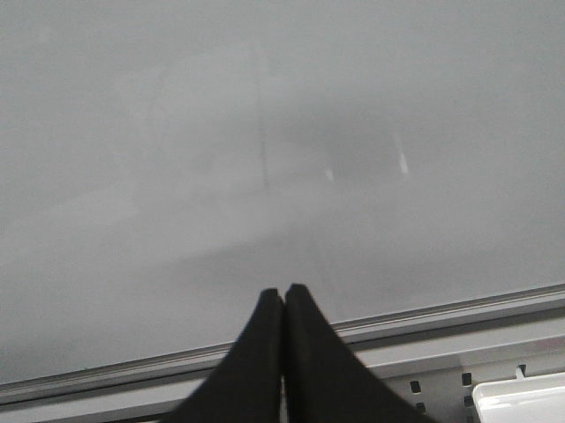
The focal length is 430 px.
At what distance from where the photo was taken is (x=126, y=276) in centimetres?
26.2

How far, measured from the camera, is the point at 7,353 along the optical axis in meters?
0.304

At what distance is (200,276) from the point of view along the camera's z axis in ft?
0.878

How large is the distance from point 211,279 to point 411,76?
165 mm

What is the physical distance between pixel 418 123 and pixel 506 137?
4.7cm

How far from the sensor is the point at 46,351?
303mm

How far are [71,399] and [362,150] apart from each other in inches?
12.39

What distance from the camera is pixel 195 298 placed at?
28.0 centimetres

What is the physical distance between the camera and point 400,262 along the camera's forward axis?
27.2cm

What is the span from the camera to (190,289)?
0.900 ft

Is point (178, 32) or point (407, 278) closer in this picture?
point (178, 32)

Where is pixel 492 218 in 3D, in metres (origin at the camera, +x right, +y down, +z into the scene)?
(0.120, 0.010, 0.252)

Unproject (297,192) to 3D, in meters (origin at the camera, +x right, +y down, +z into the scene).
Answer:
(0.006, -0.005, 0.235)

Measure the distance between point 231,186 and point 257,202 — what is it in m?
0.017

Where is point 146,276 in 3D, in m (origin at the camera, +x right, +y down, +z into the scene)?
(-0.085, 0.045, 0.263)

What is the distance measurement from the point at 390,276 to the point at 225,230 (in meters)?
0.112

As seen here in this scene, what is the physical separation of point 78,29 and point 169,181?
0.262 ft

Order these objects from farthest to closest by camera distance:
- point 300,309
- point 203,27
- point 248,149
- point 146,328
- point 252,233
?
1. point 146,328
2. point 252,233
3. point 248,149
4. point 203,27
5. point 300,309

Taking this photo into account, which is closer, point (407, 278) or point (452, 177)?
point (452, 177)

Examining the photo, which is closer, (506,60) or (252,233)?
(506,60)

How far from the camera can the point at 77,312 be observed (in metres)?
0.279

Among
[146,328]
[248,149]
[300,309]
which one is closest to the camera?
[300,309]

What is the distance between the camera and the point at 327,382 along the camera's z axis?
71mm
